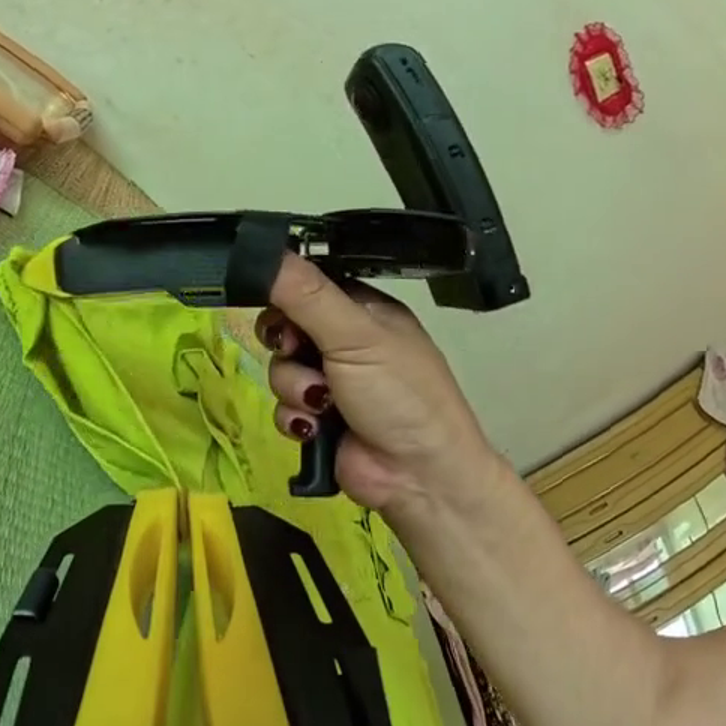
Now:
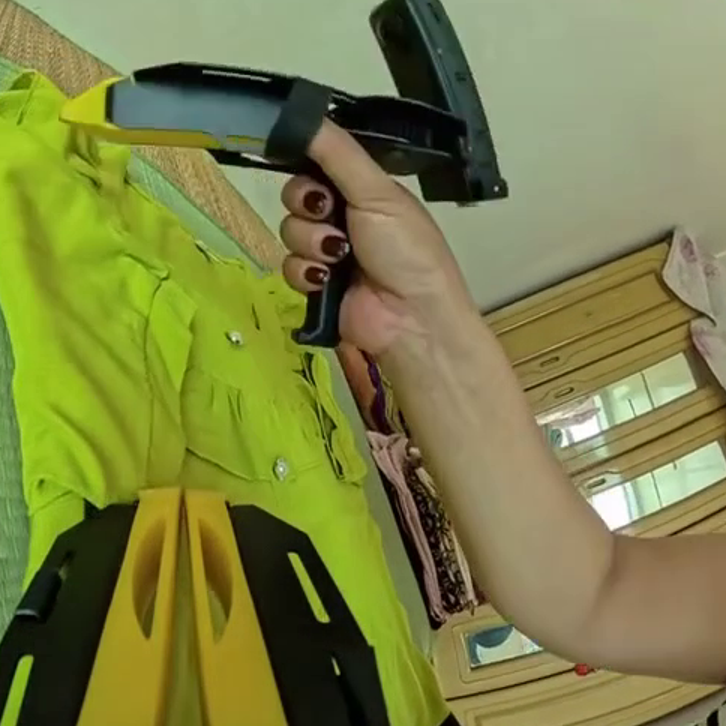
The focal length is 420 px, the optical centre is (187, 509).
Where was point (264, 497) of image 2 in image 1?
hidden
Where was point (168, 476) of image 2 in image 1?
hidden
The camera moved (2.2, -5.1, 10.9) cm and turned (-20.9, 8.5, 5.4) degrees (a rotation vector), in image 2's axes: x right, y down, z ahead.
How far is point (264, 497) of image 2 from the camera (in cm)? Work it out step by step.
In image 1: hidden, so can't triangulate
Depth ≈ 32.4 cm
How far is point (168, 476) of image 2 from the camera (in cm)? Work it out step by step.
In image 1: hidden, so can't triangulate
Depth ≈ 22.0 cm
